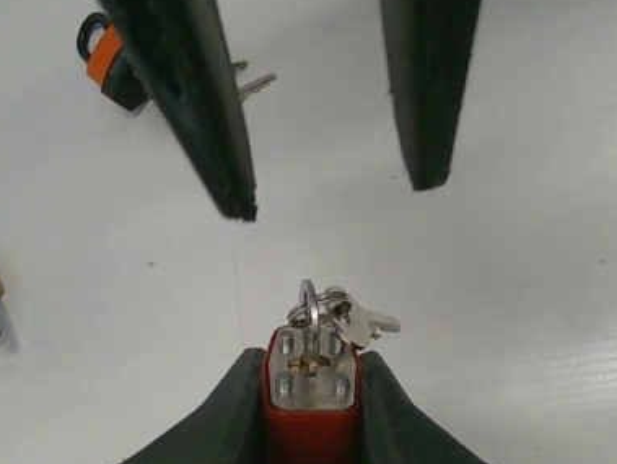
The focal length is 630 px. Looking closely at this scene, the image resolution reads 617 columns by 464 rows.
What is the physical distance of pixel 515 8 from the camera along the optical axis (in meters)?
0.289

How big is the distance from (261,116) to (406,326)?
0.140 m

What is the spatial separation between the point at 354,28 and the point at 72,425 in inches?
10.58

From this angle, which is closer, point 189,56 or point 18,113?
point 189,56

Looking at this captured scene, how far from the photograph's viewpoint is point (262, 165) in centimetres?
33.6

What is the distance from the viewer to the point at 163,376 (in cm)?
33.6

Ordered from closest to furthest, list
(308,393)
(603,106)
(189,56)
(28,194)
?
(189,56)
(308,393)
(603,106)
(28,194)

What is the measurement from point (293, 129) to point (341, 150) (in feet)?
0.104

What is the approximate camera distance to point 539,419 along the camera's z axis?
24.2cm

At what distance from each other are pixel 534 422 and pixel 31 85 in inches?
15.36

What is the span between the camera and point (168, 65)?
0.072m

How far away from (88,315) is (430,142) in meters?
0.329

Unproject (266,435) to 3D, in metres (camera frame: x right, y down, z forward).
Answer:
(-0.008, 0.037, 0.112)

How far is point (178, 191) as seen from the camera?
14.22 inches

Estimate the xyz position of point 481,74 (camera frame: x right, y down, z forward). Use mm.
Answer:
(78, -71, 290)

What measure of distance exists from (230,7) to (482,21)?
15.0 centimetres

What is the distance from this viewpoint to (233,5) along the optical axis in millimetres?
373

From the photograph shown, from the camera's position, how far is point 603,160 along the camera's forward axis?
10.05 inches

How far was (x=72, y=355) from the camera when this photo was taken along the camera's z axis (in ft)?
1.221

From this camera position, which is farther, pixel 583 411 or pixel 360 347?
pixel 583 411

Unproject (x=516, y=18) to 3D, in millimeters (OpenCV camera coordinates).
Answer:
(93, -95, 288)

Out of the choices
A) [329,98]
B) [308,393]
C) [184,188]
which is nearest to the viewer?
[308,393]

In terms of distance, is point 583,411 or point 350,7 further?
point 350,7
